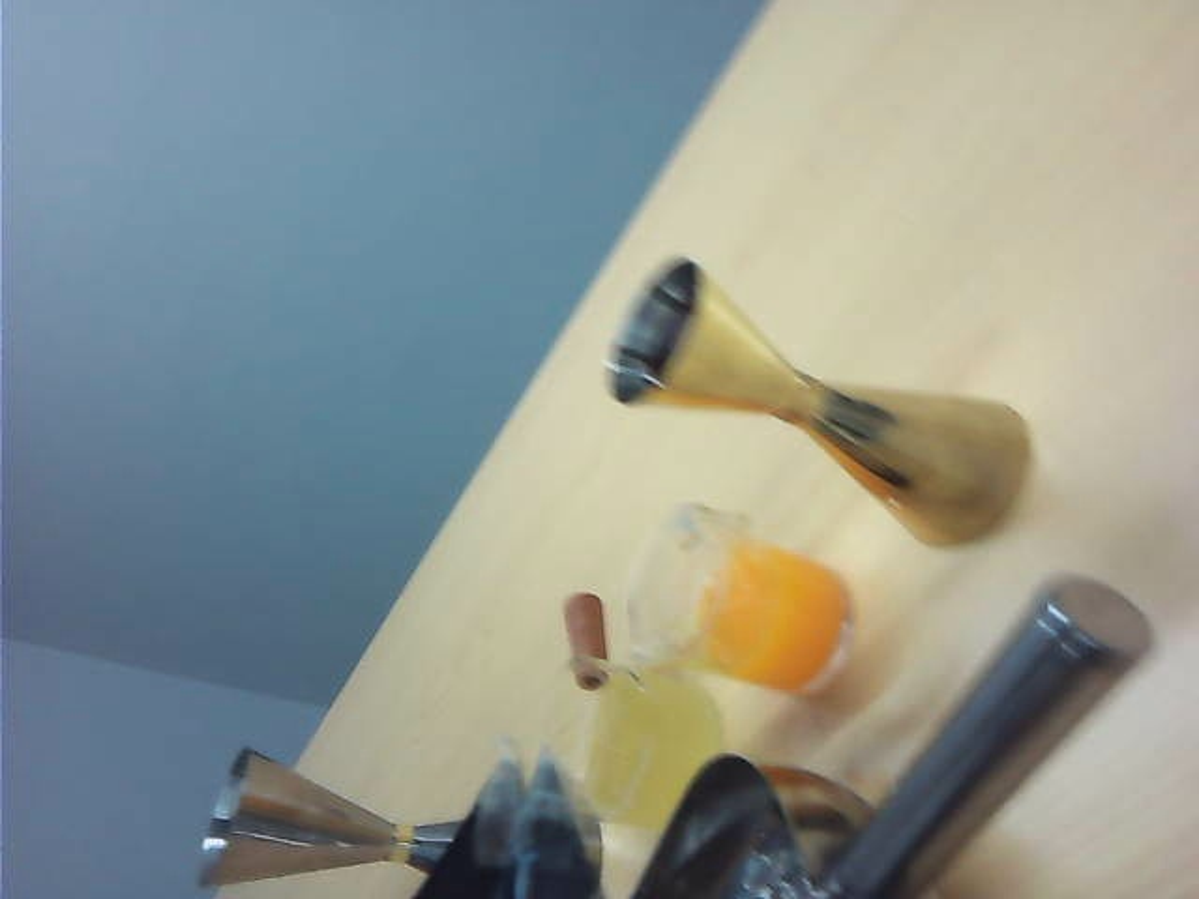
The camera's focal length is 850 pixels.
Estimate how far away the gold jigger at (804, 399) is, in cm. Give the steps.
True span ≈ 13.0 cm
Endpoints: (630, 319), (1014, 496)
Apparent span = sqrt((1014 - 630)^2 + (496 - 319)^2) = 423 px
Distance from the camera = focal length * true span / apparent span = 850 * 13.0 / 423 = 26.1 cm
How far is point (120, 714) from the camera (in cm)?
251.2
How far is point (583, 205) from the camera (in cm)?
164.2
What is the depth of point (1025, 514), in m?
0.258
